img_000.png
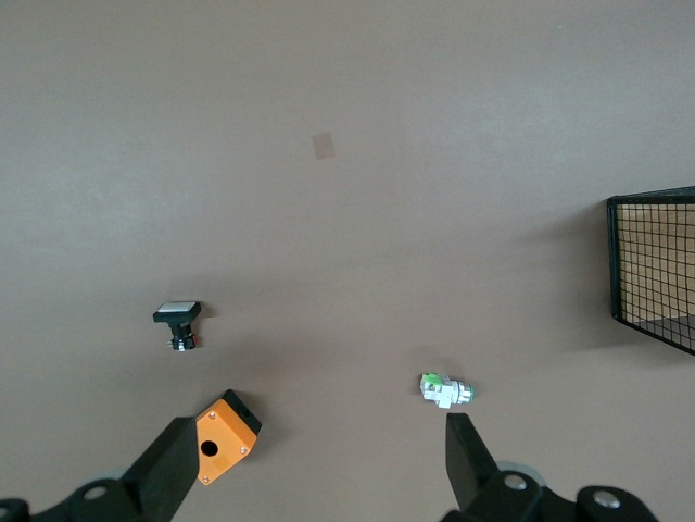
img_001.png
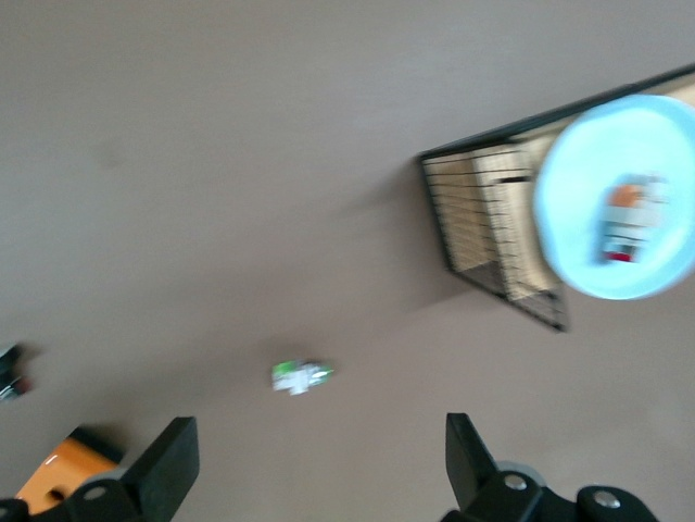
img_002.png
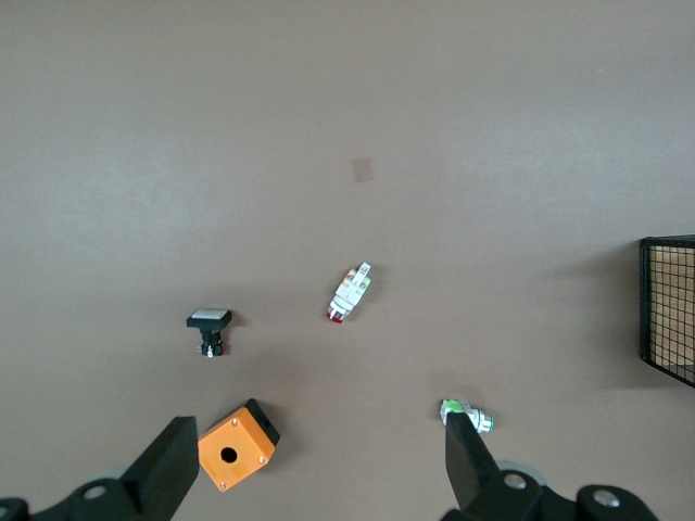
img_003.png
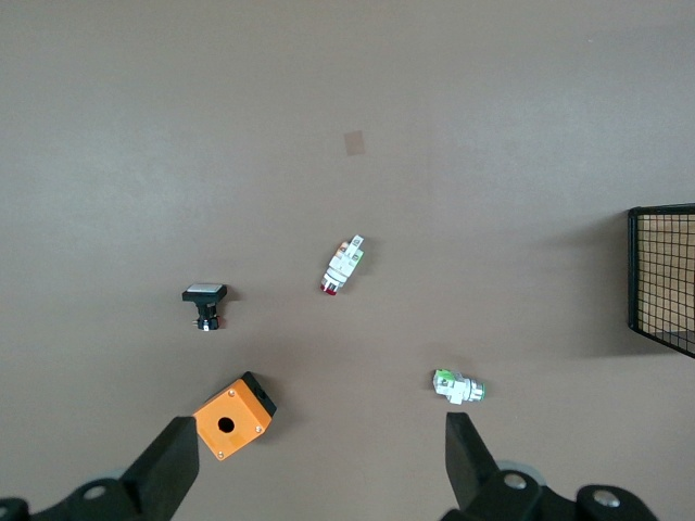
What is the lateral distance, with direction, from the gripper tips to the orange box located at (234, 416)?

left 5.5 in

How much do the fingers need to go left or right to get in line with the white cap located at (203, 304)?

left 7.3 in

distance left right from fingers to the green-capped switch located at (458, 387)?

right 5.8 in

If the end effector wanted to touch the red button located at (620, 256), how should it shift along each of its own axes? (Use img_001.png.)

right 10.4 in, up 2.0 in, forward 9.2 in

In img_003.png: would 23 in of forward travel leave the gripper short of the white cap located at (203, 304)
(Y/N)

N

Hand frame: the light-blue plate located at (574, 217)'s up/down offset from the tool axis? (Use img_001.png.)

up 3.4 in

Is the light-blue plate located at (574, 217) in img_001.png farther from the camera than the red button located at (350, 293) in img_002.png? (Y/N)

N

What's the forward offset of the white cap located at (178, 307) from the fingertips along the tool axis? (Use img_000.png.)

14.8 in

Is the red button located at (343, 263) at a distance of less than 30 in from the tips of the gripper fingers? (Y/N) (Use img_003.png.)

Y

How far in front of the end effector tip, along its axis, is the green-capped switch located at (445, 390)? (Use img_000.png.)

14.0 in

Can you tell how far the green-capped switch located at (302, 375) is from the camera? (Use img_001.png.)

20.9 in

